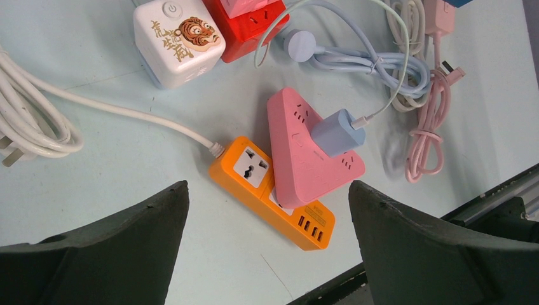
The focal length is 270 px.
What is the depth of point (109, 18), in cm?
27.1
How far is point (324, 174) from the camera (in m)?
0.305
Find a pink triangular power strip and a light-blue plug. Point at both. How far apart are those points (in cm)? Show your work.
Pink triangular power strip: at (311, 174), depth ≈ 29.3 cm
Light-blue plug: at (334, 135), depth ≈ 29.2 cm
Offset across the image ≈ 4.8 cm
Depth offset = 29.3 - 29.2 = 0.1 cm
Distance = sqrt(offset across the image^2 + depth offset^2) = sqrt(4.8^2 + 0.1^2) = 4.8 cm
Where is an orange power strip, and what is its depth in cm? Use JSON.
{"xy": [242, 168], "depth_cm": 28.1}
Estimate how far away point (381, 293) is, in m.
0.106
